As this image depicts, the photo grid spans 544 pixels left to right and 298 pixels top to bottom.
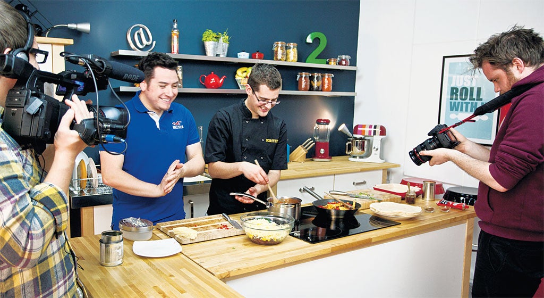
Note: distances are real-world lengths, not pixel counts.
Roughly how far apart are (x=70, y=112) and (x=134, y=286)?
629 mm

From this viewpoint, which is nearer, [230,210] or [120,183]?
[120,183]

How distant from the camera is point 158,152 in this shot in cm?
231

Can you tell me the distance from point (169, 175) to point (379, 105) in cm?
319

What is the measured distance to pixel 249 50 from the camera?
13.6 ft

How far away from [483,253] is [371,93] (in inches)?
113

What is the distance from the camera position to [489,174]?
6.53 feet

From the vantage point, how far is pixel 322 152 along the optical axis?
4426 millimetres

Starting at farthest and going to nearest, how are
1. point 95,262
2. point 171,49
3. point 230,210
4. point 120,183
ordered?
point 171,49 → point 230,210 → point 120,183 → point 95,262

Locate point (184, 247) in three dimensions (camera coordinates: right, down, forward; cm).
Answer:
(-36, 41, 179)

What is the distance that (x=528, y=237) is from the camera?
1998 mm

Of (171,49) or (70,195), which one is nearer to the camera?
(70,195)

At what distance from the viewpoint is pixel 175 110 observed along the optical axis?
245cm

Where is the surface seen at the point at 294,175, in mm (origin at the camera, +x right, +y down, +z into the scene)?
(184, 223, 3617)

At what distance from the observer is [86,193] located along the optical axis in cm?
276

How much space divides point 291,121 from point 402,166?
48.9 inches

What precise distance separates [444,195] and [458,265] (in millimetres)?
979

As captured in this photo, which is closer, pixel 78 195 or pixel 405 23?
pixel 78 195

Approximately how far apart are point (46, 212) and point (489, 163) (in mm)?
1866

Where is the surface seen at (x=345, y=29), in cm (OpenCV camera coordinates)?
(80, -131, 479)

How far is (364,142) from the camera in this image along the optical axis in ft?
14.7

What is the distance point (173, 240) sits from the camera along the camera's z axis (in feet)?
5.94

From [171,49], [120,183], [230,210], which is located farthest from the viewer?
[171,49]
